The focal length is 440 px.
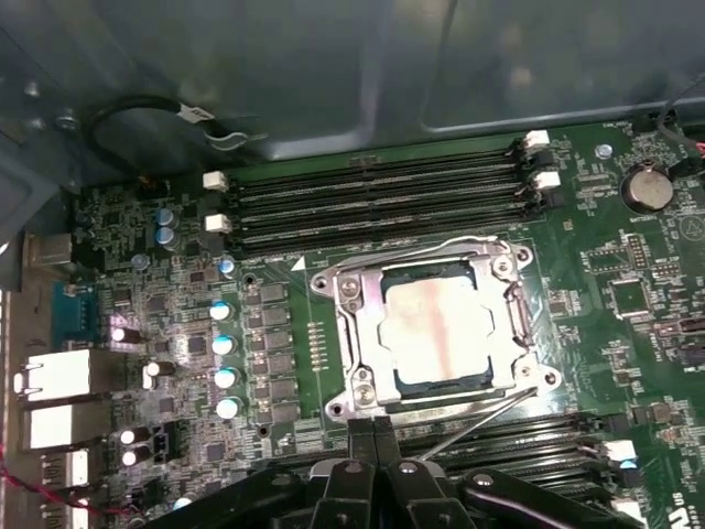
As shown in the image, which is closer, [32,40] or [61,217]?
[32,40]

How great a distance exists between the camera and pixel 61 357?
163mm

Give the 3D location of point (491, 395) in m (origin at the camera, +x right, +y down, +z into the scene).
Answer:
(0.060, 0.054, 0.186)

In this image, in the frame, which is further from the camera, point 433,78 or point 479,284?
point 479,284

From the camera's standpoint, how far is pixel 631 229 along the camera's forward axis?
8.11 inches

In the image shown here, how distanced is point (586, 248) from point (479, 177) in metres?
0.060

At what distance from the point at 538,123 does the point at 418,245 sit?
0.284ft

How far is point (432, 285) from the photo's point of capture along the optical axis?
191 mm

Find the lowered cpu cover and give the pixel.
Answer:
(365,332)

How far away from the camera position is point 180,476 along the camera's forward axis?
182 millimetres

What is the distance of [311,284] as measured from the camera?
198mm

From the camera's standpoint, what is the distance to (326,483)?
0.361 feet

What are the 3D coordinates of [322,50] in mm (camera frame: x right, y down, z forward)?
(-10, -75, 150)

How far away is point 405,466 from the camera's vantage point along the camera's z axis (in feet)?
0.374

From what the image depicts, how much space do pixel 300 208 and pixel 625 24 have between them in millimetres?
145

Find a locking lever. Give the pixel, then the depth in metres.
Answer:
(475, 424), 0.185 metres

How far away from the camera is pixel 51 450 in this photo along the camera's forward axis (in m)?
0.165

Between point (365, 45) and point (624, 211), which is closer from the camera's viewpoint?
point (365, 45)

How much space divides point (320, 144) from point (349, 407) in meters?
0.122
